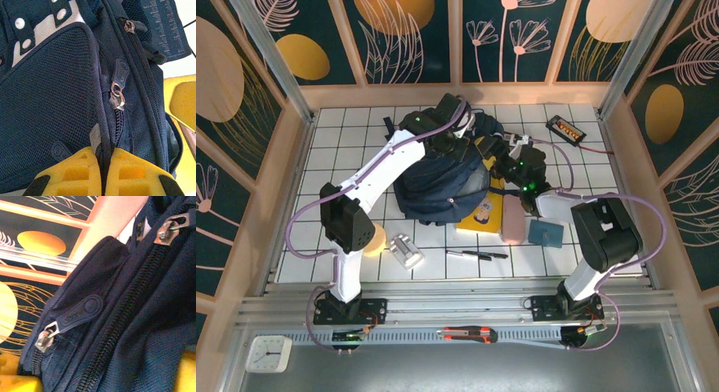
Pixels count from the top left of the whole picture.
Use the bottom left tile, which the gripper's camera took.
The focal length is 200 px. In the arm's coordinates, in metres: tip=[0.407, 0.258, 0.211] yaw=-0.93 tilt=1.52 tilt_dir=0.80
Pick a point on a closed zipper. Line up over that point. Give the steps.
Closed zipper: at (117, 329)
Spot straight below the gripper: (144, 369)
Error right in the picture: about 0.000 m
Error up in the picture: about 0.024 m
Picture right, in the arm's axes = (cos(yaw), sin(yaw)) = (cos(-0.93), sin(-0.93)) = (0.598, -0.802)
Picture up, in the arm's axes = (-sin(yaw), cos(yaw)) = (0.802, 0.598)
Move = error right * picture right + error up * picture up = 0.000 * (0.598, -0.802) + 0.024 * (0.802, 0.598) = (0.019, 0.014) m
Target = tip + move = (0.407, 0.258) + (0.019, 0.014) = (0.426, 0.272) m
Length of the move = sqrt(0.019^2 + 0.014^2) = 0.024 m
Lined up before the move (within 0.02 m)? 0.024 >= 0.02, so no
